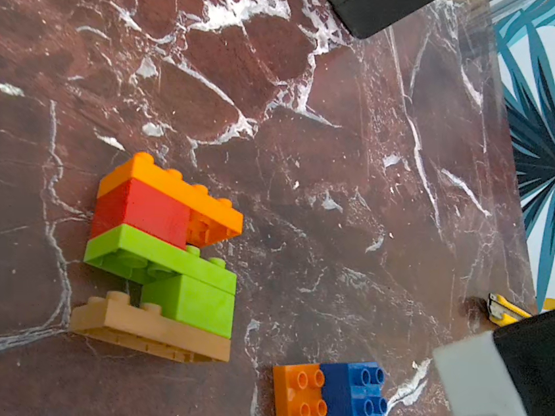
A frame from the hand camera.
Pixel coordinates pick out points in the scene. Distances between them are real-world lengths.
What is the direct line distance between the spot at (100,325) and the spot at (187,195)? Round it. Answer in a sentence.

The spot at (100,325) and the spot at (187,195) sit about 7 cm from each other.

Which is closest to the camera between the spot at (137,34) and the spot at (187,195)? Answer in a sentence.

Comparing the spot at (137,34) and the spot at (187,195), the smaller distance from the camera belongs to the spot at (187,195).

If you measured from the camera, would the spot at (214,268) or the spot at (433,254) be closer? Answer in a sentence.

Comparing the spot at (214,268) with the spot at (433,254), the nearer to the camera is the spot at (214,268).

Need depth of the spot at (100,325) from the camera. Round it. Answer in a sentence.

The spot at (100,325) appears at a camera distance of 15 cm.

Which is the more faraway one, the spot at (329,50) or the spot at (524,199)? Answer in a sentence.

Of the spot at (329,50) and the spot at (524,199), the one sitting further away is the spot at (524,199).

